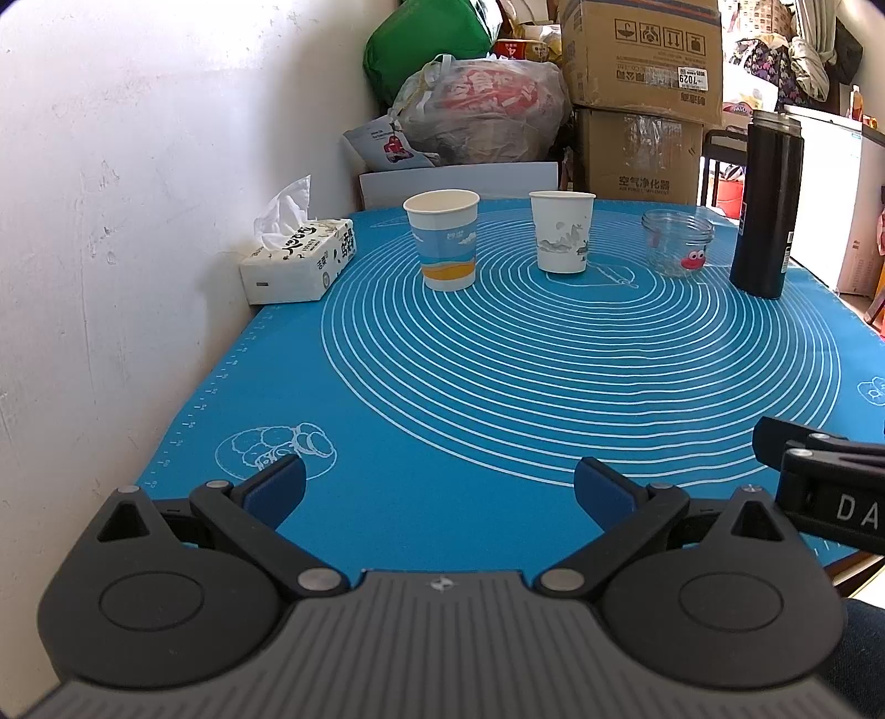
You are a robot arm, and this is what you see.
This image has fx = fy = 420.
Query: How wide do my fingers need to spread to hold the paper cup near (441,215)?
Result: 5 cm
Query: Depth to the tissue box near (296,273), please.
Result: 38 cm
